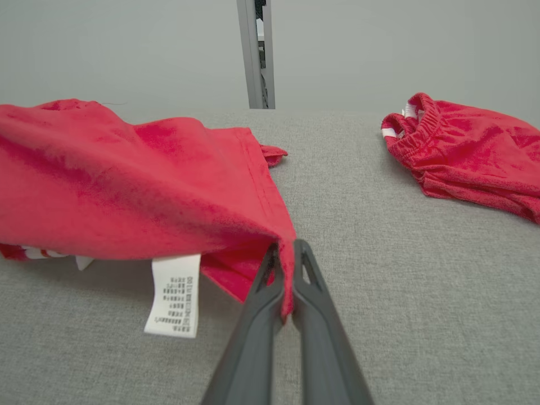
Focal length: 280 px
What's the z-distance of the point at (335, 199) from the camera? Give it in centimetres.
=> 23.2 centimetres
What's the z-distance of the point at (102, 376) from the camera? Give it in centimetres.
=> 14.9 centimetres
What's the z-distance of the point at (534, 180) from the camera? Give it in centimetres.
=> 20.5 centimetres
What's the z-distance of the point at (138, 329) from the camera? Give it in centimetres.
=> 16.4 centimetres
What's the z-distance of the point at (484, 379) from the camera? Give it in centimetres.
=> 13.2 centimetres
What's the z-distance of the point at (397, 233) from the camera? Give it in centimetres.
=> 20.2 centimetres
